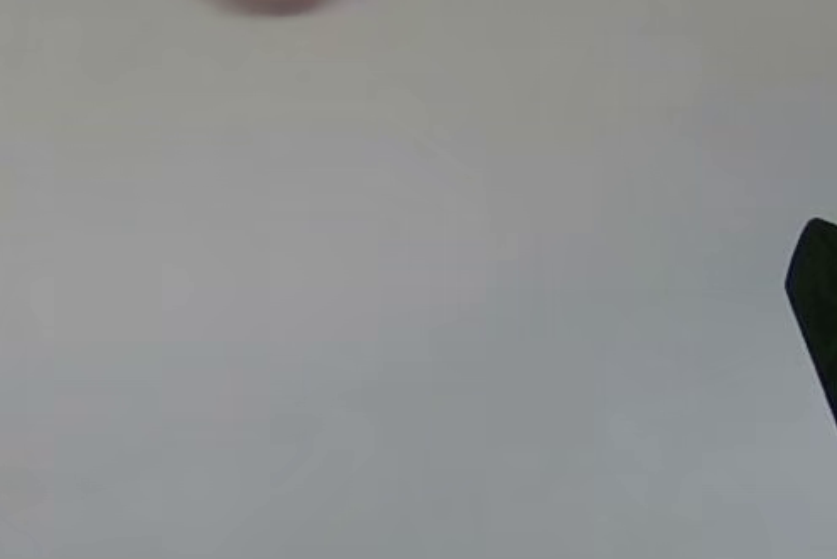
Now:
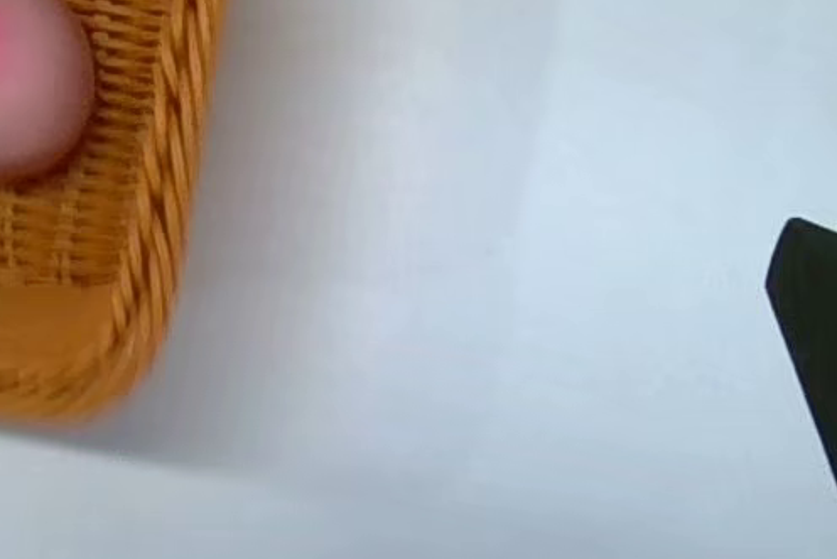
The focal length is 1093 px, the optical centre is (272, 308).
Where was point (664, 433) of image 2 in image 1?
[152, 316]
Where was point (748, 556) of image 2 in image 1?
[255, 409]
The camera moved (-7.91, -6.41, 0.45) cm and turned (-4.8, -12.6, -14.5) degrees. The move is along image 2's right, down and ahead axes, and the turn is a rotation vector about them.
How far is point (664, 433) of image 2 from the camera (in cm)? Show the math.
Match in image 1: (152, 316)
Lens distortion: small
With the camera's turn undone = (152, 316) rotated by (4.8, 12.6, 14.5) degrees = (404, 225)
Disparity in x = 404 − 664 = -260 px
Pixels from centre = 404 − 272 = 132 px
Depth = (focal length × move right − pixels from centre × move ahead) ÷ disparity = (1093 × (-7.91) − 132 × 0.45) ÷ (-260) = (-8645.63 − 59.4) ÷ (-260) = -8705.03 ÷ (-260) = 33.5 cm
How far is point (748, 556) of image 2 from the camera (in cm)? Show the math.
Match in image 1: (255, 409)
Lens distortion: small
With the camera's turn undone = (255, 409) rotated by (4.8, 12.6, 14.5) degrees = (482, 342)
Disparity in x = 482 − 748 = -266 px
Pixels from centre = 482 − 272 = 210 px
Depth = (focal length × move right − pixels from centre × move ahead) ÷ disparity = (1093 × (-7.91) − 210 × 0.45) ÷ (-266) = (-8645.63 − 94.5) ÷ (-266) = -8740.13 ÷ (-266) = 32.9 cm
